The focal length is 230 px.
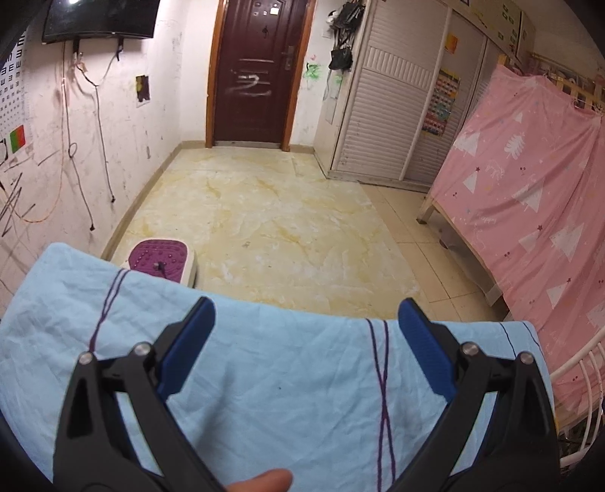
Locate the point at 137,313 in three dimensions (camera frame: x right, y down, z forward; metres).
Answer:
(-0.118, 0.052, 0.125)

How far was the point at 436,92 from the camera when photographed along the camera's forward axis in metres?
1.555

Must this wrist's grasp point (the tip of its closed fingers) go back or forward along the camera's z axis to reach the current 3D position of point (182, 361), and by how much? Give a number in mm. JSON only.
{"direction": "back", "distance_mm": 57}

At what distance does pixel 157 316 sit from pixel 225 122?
240.6 centimetres

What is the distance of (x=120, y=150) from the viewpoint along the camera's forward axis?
3.119 ft

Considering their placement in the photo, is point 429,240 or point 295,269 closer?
point 295,269

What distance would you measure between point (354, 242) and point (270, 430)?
1.377m

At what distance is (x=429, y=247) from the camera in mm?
1532

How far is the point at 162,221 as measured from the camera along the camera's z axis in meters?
1.242

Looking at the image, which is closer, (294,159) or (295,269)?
(295,269)

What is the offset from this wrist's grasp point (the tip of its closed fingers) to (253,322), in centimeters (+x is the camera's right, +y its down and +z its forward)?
(-3.4, 2.0, 1.4)

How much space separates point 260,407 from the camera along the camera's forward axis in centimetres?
10.4

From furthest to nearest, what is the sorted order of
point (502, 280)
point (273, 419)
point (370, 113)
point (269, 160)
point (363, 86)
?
1. point (269, 160)
2. point (370, 113)
3. point (363, 86)
4. point (502, 280)
5. point (273, 419)

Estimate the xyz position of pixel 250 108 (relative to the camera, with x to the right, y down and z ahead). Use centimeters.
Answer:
(-56.1, -130.6, 202.1)

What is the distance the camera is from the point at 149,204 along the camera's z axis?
133.3cm

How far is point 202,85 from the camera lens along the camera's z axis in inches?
67.81

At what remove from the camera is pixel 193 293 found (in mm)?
149

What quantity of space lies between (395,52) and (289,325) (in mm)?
2015

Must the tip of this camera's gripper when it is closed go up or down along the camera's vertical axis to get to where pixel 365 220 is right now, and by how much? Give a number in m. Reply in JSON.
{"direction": "up", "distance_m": 0.168}

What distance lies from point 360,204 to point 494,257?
42.55 inches

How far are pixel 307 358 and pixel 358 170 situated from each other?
2.057m

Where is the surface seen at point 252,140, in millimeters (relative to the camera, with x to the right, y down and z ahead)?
(-570, -1037, 2253)

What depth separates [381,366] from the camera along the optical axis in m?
0.135

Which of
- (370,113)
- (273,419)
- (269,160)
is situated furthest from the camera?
(269,160)

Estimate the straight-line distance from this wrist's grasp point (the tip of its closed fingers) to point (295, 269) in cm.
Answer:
105.6

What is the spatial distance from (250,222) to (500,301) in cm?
184.3

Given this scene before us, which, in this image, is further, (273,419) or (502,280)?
(502,280)
